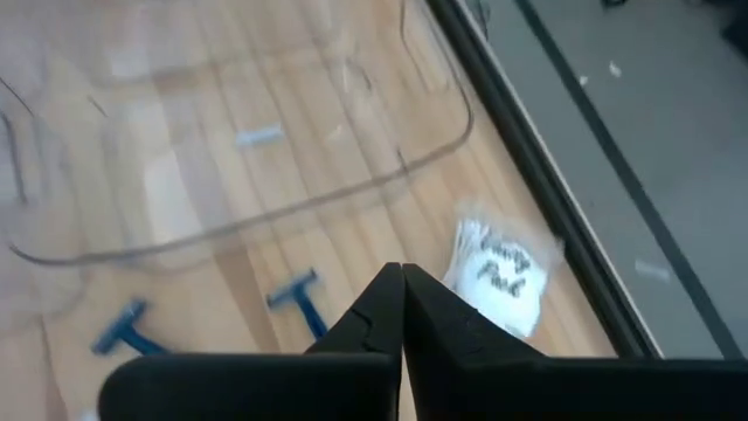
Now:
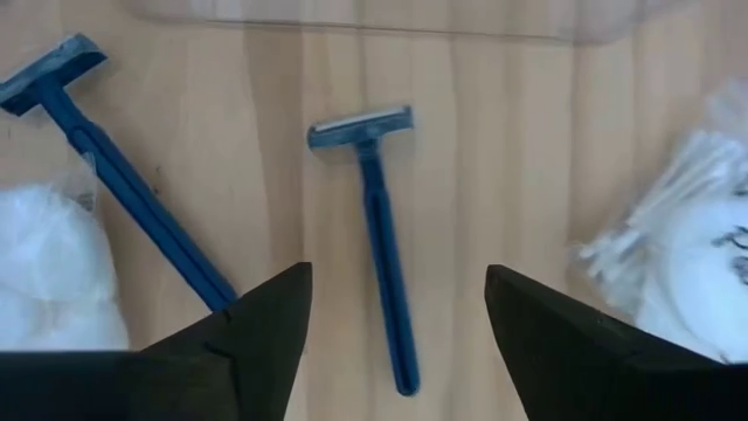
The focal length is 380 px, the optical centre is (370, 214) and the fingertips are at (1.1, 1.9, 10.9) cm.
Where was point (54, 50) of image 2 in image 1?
[123, 310]
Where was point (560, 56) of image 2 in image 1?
[381, 215]
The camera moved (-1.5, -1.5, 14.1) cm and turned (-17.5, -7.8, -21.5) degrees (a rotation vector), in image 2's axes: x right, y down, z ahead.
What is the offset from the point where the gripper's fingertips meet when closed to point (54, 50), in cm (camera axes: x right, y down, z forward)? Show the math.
Same point in image 1: (123, 310)
Lens distortion: small
With the camera's turn undone = (123, 310) rotated by (17.5, 7.8, 21.5) degrees = (194, 111)
Shift in x = 194 - 54 = 140 px
Pixels from centre = 194 - 370 = -176 px
Depth = (focal length * move right - pixels from centre * move ahead) / shift = (380 * (-1.5) - (-176) * 14.1) / 140 = (-570 - (-2481.6)) / 140 = 1911.6 / 140 = 13.7 cm
Right of the camera = (x - centre x) * depth / focal length = (54 - 370) * 13.7 / 380 = -11.4 cm
Down from the camera = (y - centre y) * depth / focal length = (50 - 214) * 13.7 / 380 = -5.9 cm
From the fingertips = (right, down, depth) - fingertips = (-11.4, -5.9, 13.7) - (1.1, 1.9, 10.9) = (-12.5, -7.8, 2.8) cm
Between the fingers? no
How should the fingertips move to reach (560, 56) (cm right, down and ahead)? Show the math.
Same point in image 1: (381, 215)
Lens distortion: small
With the camera's turn undone = (381, 215) rotated by (17.5, 7.8, 21.5) degrees = (455, 112)
Shift in x = 455 - 560 = -105 px
Pixels from centre = 455 - 370 = 85 px
Depth = (focal length * move right - pixels from centre * move ahead) / shift = (380 * (-1.5) - 85 * 14.1) / (-105) = (-570 - 1198.5) / (-105) = -1768.5 / (-105) = 16.8 cm
Right of the camera = (x - centre x) * depth / focal length = (560 - 370) * 16.8 / 380 = 8.4 cm
Down from the camera = (y - centre y) * depth / focal length = (56 - 214) * 16.8 / 380 = -7.0 cm
From the fingertips = (right, down, depth) - fingertips = (8.4, -7.0, 16.8) - (1.1, 1.9, 10.9) = (7.3, -8.9, 5.9) cm
Between the fingers? no
